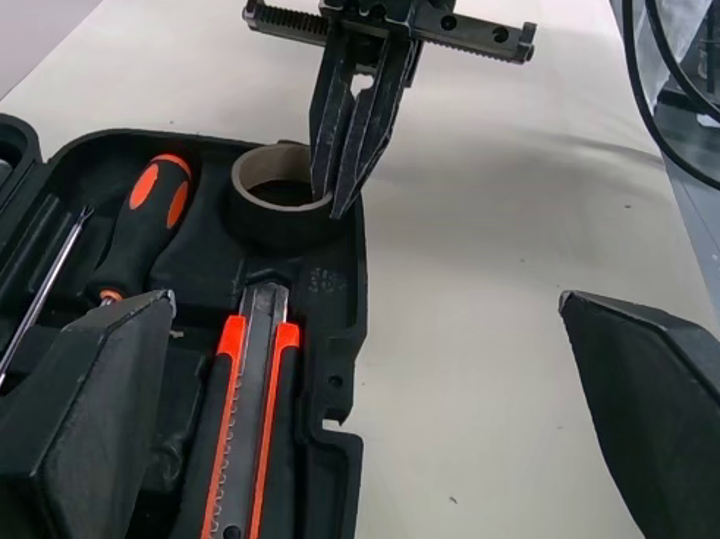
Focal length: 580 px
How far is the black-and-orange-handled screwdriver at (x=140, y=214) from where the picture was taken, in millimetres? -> It's roughly 240 mm from the lens.
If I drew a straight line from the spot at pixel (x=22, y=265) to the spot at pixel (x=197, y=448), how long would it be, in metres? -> About 0.103 m apart.
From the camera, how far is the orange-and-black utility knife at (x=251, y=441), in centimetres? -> 18.7 cm or so.
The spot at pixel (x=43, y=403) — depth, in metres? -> 0.062 m from the camera.
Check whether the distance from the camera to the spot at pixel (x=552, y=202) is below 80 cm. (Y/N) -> Y
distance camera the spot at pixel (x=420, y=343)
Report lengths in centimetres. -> Its depth is about 24.1 cm.
